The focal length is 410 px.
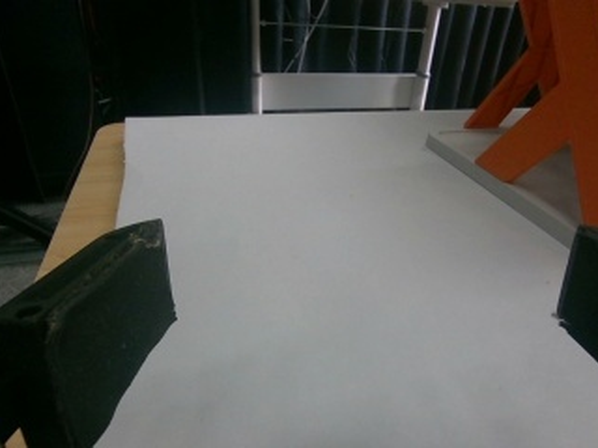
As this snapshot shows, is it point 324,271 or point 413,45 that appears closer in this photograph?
point 324,271

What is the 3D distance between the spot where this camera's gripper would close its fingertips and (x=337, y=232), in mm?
132

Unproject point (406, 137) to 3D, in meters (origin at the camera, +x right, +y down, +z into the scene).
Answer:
(0.107, -0.086, 0.395)

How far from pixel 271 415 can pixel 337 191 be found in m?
0.177

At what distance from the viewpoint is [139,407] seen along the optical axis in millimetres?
145

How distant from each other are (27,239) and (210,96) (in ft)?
2.775

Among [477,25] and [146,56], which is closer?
[146,56]

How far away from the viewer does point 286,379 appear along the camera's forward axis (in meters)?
0.155

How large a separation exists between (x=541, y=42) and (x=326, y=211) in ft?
0.880

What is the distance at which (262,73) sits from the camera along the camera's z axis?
1676 mm

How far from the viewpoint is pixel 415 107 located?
1871mm

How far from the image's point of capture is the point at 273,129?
0.399 metres

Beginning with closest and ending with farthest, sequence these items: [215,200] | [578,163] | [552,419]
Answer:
1. [552,419]
2. [578,163]
3. [215,200]

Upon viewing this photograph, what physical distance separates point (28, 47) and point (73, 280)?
5.029 ft

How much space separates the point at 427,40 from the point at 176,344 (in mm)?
1886

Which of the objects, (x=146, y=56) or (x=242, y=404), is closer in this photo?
(x=242, y=404)

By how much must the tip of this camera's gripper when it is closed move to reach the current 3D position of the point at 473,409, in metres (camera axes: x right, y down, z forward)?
(0.046, 0.061, 0.031)

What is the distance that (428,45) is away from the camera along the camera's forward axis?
68.37 inches

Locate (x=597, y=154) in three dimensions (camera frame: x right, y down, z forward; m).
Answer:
(0.164, -0.039, 0.210)

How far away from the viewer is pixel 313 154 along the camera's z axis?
34.9cm

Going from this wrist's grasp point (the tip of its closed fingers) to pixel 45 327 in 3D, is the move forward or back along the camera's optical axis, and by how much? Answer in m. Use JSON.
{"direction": "back", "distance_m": 0.054}

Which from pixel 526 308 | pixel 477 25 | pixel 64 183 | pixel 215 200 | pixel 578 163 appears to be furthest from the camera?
pixel 477 25

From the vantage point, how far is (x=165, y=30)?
1.539 metres

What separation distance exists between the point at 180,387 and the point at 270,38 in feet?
6.172

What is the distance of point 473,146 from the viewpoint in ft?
1.147

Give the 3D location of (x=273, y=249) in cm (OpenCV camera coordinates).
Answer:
(-1.4, 1.4, 22.8)

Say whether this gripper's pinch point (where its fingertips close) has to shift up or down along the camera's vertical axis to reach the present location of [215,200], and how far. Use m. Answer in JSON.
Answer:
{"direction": "up", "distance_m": 0.023}
